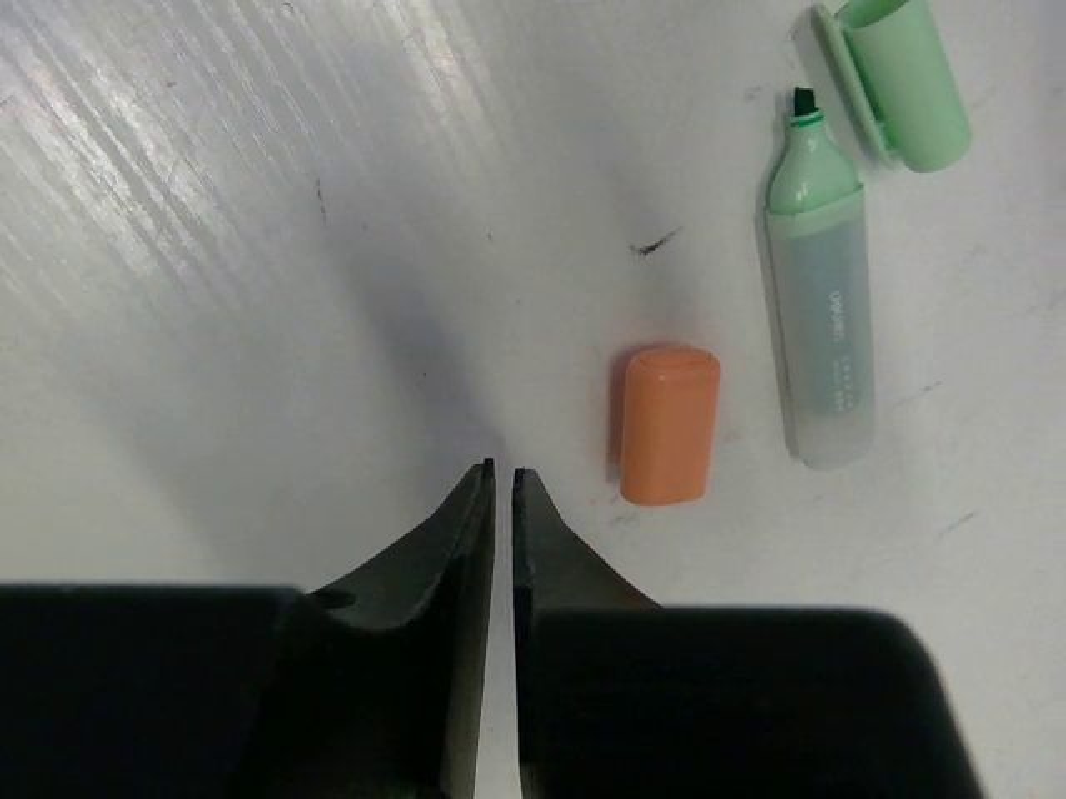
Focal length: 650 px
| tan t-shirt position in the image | tan t-shirt not visible |
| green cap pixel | (900,75) |
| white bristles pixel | no white bristles visible |
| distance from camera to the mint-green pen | 6.5 inches |
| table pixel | (252,250) |
